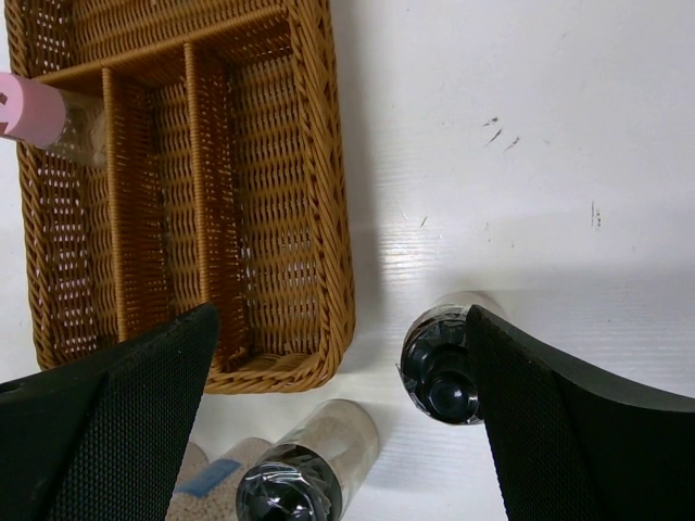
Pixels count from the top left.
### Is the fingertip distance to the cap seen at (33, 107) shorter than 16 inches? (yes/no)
Yes.

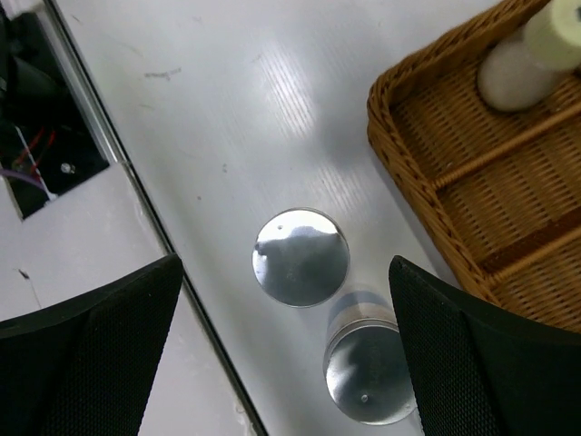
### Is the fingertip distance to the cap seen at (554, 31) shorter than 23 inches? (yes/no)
Yes.

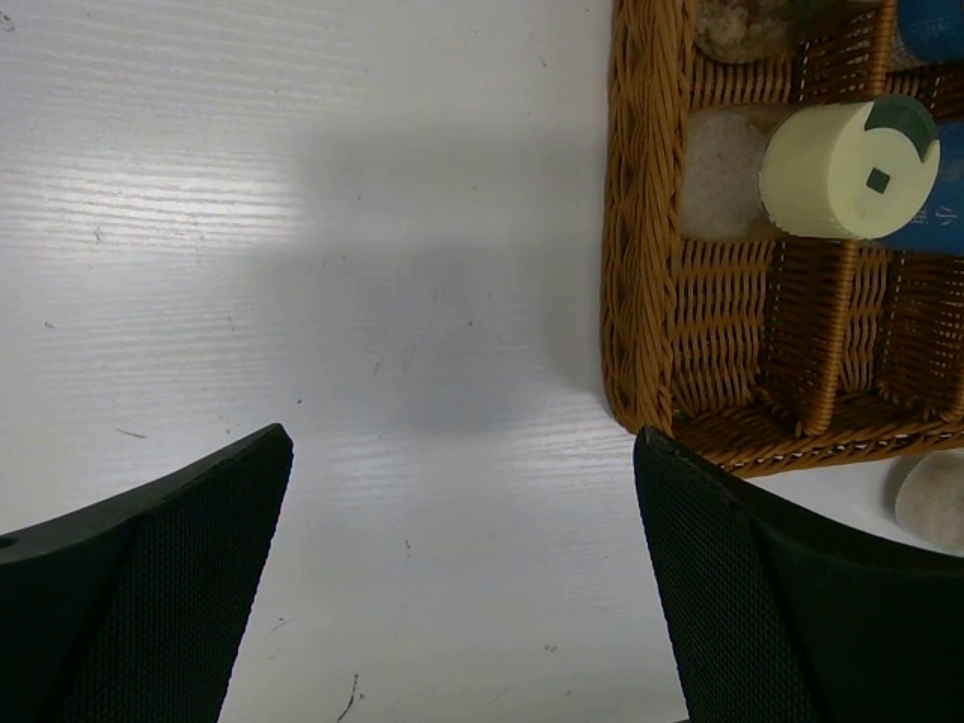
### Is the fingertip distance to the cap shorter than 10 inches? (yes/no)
Yes.

